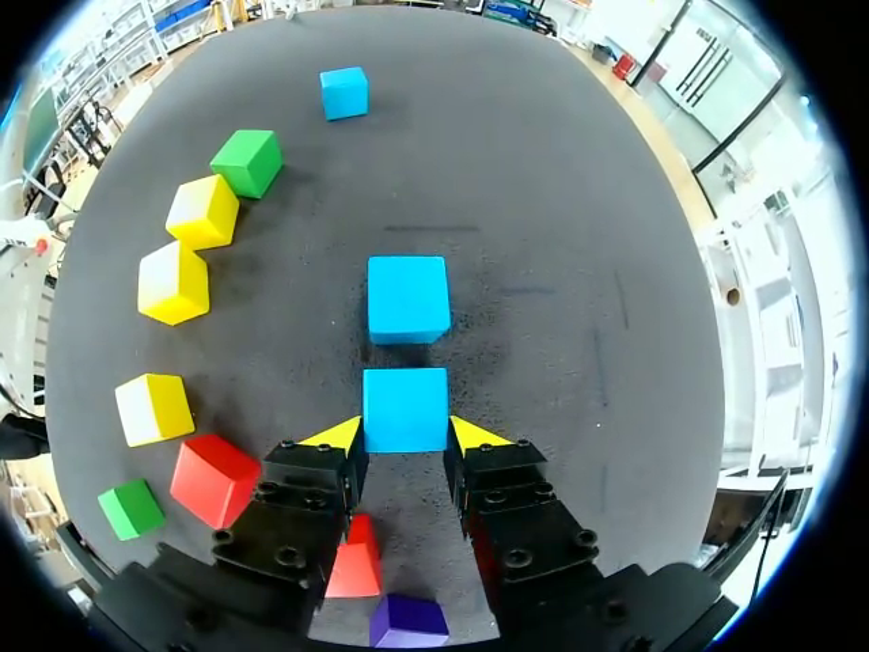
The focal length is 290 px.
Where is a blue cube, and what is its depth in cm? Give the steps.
Location: (405, 404)
Opposite edges: (362, 412), (448, 409)
Apparent size = sqrt((448 - 362)**2 + (412 - 409)**2) = 86 px
Physical size ~ 3.0 cm
Distance = focal length * physical size / apparent size = 290 * 3.0 / 86 = 10.1 cm
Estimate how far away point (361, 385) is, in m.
0.124
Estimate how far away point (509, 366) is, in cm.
13.4
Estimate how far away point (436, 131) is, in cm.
17.0
